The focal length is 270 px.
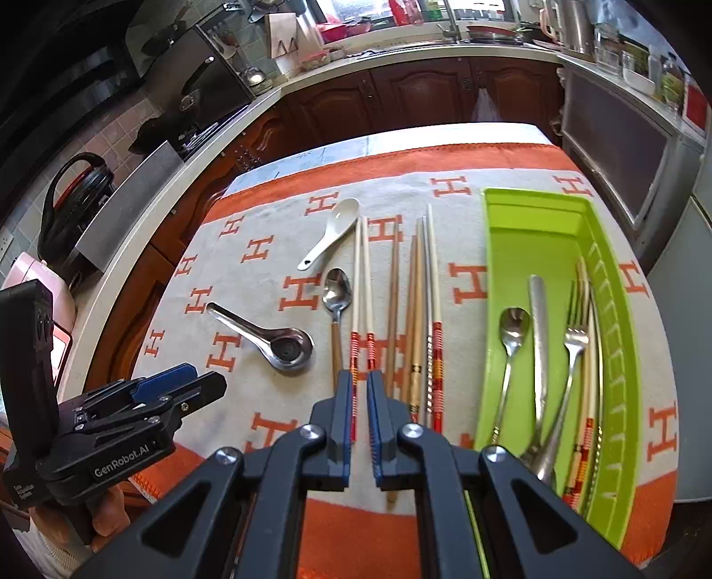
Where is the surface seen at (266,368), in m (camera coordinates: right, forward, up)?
(-0.086, 0.244, -0.058)

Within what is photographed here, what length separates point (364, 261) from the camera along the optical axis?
0.890ft

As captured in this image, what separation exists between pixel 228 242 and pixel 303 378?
0.908ft

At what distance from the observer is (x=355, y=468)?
17.4 centimetres

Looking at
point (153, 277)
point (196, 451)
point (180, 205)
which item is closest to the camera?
point (196, 451)

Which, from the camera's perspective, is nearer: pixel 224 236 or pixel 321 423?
pixel 321 423

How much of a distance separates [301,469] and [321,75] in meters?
1.127

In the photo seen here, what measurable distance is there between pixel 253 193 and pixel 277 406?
0.399 metres

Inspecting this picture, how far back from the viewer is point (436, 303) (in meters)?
0.220

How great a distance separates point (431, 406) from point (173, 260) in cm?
58.1

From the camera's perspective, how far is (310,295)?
0.274m

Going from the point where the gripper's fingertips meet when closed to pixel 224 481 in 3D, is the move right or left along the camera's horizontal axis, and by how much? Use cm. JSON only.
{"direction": "left", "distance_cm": 3.6}

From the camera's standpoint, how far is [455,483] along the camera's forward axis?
0.184 feet

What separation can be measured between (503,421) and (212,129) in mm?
1063

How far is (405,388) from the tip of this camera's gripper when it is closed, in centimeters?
7.5

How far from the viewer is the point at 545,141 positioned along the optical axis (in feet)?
1.019

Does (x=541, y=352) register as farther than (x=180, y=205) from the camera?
No

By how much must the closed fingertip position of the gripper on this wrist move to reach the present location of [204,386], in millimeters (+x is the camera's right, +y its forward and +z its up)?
(-99, 21, -15)

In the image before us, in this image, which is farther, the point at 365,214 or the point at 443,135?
the point at 443,135

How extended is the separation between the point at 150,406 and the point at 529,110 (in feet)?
4.089

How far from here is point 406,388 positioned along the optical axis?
0.628 feet

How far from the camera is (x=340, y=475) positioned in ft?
0.217

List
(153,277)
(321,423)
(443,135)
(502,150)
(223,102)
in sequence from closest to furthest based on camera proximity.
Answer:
(321,423)
(502,150)
(443,135)
(153,277)
(223,102)

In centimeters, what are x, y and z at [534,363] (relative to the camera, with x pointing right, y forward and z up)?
(13.3, 17.0, -4.2)

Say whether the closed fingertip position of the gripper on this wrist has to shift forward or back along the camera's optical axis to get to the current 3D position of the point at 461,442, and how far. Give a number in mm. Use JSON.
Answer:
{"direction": "forward", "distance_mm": 33}

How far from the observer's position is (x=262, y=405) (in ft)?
0.738

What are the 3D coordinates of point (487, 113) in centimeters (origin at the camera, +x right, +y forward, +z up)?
(47.7, 72.5, 70.8)
